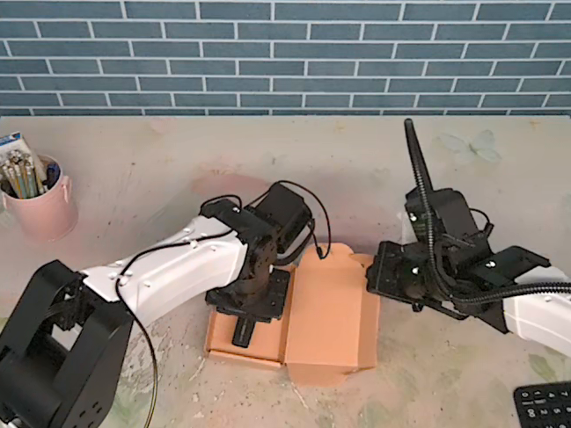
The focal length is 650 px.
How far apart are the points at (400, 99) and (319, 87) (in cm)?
16.0
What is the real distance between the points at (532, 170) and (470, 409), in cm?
49.8
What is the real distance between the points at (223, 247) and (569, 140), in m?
0.866
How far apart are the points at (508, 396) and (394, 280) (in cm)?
27.0
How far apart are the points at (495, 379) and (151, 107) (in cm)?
76.7
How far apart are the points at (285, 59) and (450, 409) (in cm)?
63.5
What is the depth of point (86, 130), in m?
1.225
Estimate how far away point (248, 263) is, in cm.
67.7
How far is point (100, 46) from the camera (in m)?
1.140
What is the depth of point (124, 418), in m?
0.880
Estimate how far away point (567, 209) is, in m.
1.118
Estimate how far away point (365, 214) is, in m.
1.110
